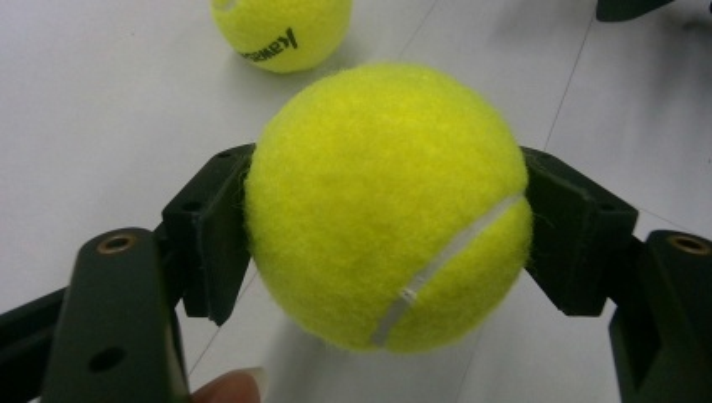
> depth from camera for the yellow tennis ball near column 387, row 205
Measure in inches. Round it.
3 inches.
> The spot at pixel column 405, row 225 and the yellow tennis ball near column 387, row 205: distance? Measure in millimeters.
5 millimeters.
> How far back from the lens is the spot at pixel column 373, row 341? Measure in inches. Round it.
3 inches.
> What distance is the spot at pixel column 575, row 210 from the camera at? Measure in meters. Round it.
0.08 meters.
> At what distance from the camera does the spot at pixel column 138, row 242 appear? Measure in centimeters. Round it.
7 centimeters.
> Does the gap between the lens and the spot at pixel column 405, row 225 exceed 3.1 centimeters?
Yes.
